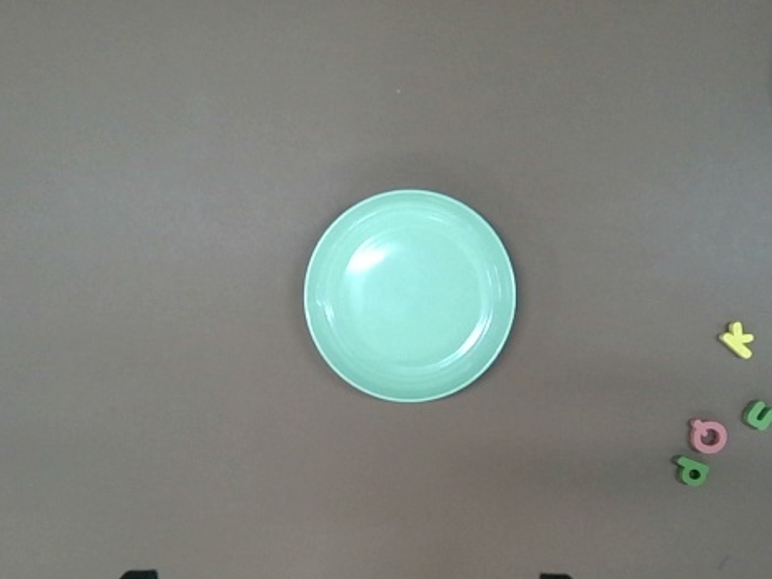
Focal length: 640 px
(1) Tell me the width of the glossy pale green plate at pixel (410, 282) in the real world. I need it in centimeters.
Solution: Around 19.9 centimetres across.
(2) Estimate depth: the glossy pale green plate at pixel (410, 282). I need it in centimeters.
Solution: 62.5 centimetres.
